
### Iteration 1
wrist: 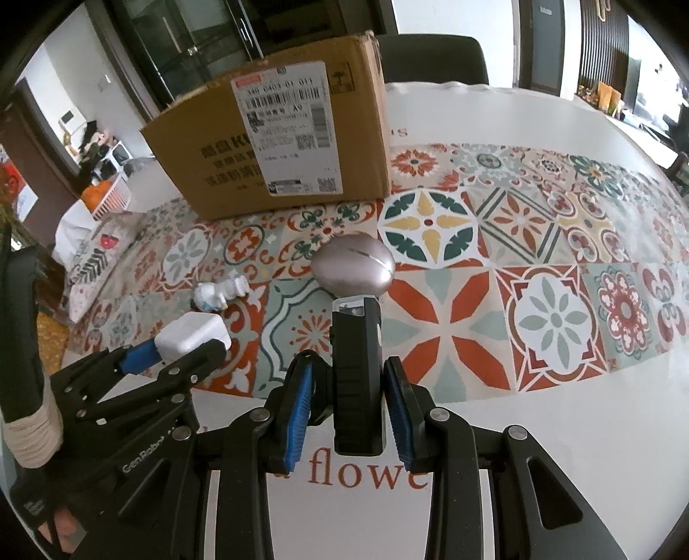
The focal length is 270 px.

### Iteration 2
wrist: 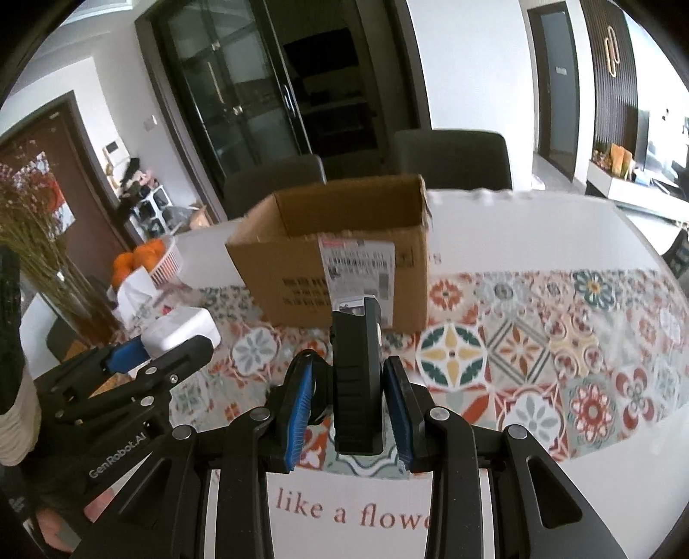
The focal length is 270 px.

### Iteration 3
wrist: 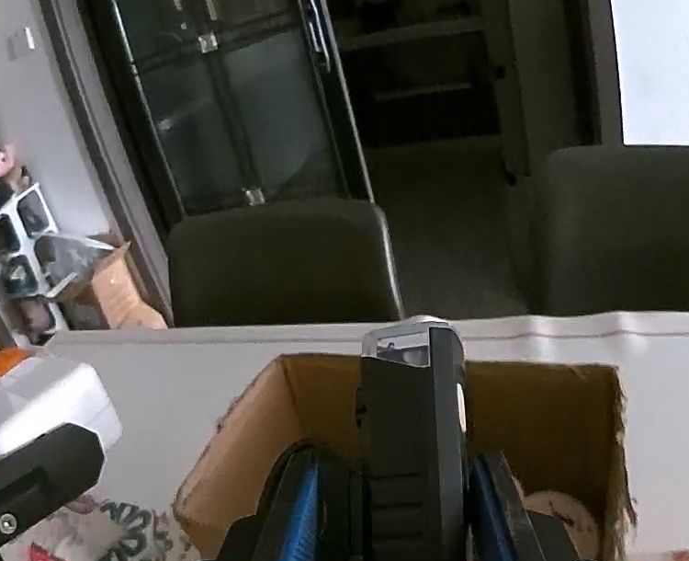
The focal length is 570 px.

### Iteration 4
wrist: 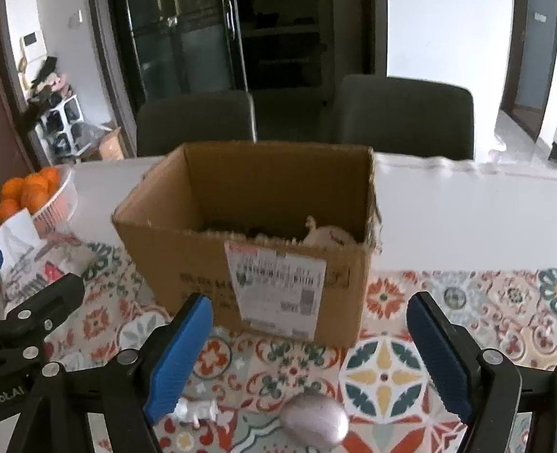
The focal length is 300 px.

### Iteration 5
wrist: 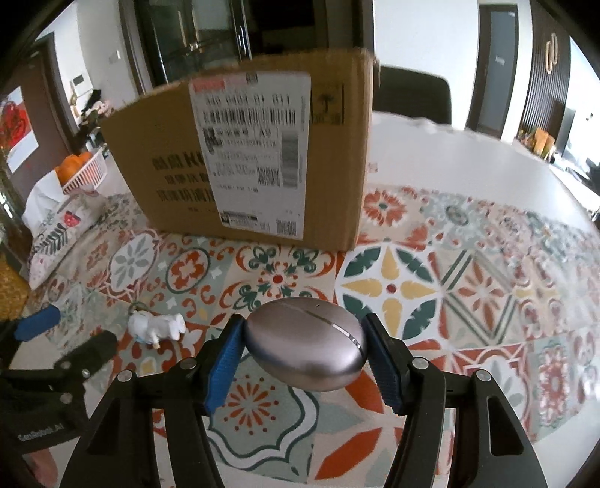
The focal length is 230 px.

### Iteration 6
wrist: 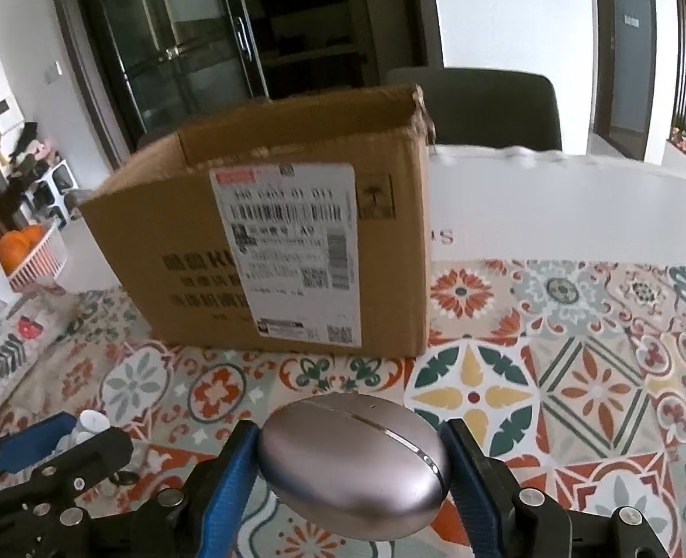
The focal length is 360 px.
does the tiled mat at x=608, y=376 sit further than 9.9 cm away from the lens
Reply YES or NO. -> YES
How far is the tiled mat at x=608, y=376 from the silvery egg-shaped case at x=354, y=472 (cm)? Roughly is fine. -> As the crow flies, the tiled mat at x=608, y=376 to the silvery egg-shaped case at x=354, y=472 is 22 cm.
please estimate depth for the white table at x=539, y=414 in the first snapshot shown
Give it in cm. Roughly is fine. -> The white table at x=539, y=414 in the first snapshot shown appears at a camera distance of 13 cm.
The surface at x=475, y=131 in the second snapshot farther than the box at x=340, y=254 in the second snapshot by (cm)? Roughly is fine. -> Relative to the camera, the surface at x=475, y=131 in the second snapshot is deeper than the box at x=340, y=254 in the second snapshot by 36 cm.
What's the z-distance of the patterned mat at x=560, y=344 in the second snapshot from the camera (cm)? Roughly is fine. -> Along the camera's viewing axis, the patterned mat at x=560, y=344 in the second snapshot is 26 cm out.
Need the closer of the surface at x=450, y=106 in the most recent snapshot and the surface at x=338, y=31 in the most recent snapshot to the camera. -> Looking at the surface at x=450, y=106 in the most recent snapshot and the surface at x=338, y=31 in the most recent snapshot, what sits nearer the lens is the surface at x=450, y=106 in the most recent snapshot.
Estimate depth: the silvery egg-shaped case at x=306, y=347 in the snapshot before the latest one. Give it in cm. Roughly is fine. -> The silvery egg-shaped case at x=306, y=347 in the snapshot before the latest one appears at a camera distance of 9 cm.
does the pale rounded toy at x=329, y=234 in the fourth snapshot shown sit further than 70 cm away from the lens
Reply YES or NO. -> NO
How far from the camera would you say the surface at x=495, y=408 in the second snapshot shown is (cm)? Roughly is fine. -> The camera sees the surface at x=495, y=408 in the second snapshot shown at a depth of 24 cm.
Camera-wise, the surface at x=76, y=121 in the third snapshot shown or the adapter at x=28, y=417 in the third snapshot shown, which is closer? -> Of the surface at x=76, y=121 in the third snapshot shown and the adapter at x=28, y=417 in the third snapshot shown, the camera is closer to the adapter at x=28, y=417 in the third snapshot shown.
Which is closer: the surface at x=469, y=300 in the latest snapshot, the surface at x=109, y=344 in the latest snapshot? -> Checking the surface at x=469, y=300 in the latest snapshot against the surface at x=109, y=344 in the latest snapshot, the one with less depth is the surface at x=469, y=300 in the latest snapshot.
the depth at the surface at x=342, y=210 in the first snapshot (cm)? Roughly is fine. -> The depth of the surface at x=342, y=210 in the first snapshot is 25 cm.
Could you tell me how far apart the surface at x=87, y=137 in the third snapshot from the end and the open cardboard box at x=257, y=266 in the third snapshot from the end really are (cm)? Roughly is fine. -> distance from the surface at x=87, y=137 in the third snapshot from the end to the open cardboard box at x=257, y=266 in the third snapshot from the end is roughly 187 cm
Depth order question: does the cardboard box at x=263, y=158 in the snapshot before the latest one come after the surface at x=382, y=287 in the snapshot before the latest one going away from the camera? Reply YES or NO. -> NO
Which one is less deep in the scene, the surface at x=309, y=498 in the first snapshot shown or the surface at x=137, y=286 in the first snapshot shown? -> Between the surface at x=309, y=498 in the first snapshot shown and the surface at x=137, y=286 in the first snapshot shown, the lens is nearest to the surface at x=309, y=498 in the first snapshot shown.
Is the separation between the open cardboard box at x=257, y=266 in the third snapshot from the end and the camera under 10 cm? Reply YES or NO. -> NO
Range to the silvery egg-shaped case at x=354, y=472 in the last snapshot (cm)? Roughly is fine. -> The silvery egg-shaped case at x=354, y=472 in the last snapshot has a depth from the camera of 8 cm.
